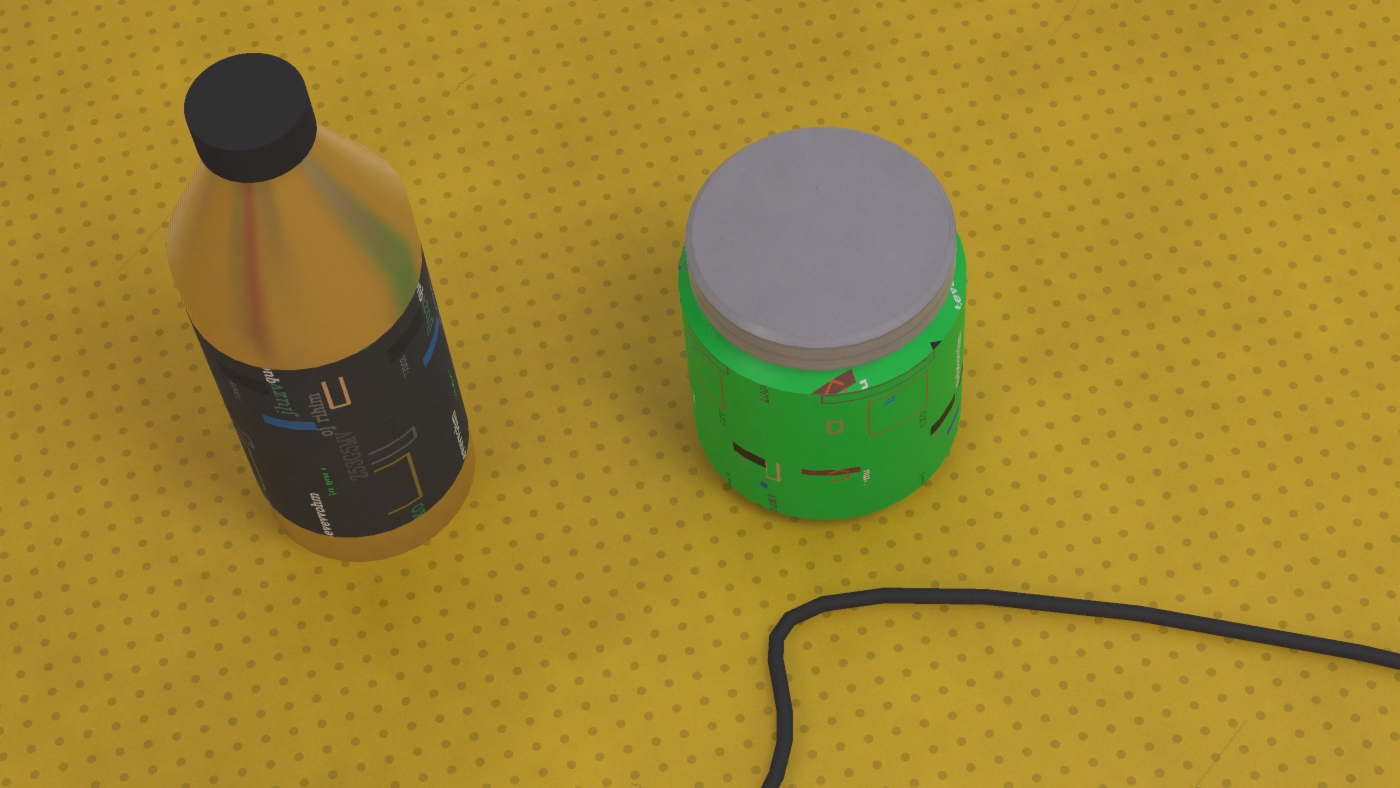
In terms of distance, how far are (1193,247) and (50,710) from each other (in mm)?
369

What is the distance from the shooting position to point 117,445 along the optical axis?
783 millimetres

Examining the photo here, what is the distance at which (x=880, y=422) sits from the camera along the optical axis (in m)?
0.706

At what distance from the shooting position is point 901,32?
2.785ft

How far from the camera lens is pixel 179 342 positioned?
31.55 inches

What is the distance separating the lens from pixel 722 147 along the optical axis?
2.718ft

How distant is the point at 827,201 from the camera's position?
2.289ft

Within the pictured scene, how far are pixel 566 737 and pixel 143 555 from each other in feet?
0.464

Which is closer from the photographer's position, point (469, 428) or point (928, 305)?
point (928, 305)

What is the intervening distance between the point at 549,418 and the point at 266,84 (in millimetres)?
183

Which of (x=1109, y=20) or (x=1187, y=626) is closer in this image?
(x=1187, y=626)

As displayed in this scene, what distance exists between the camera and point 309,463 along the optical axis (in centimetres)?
70.8

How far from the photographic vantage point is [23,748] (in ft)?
2.398

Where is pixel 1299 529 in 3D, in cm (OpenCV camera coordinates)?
(17.2, 3.9, 74.3)

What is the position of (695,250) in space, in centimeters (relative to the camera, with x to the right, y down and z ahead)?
(-0.1, -3.8, 69.2)

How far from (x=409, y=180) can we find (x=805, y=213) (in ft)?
0.595
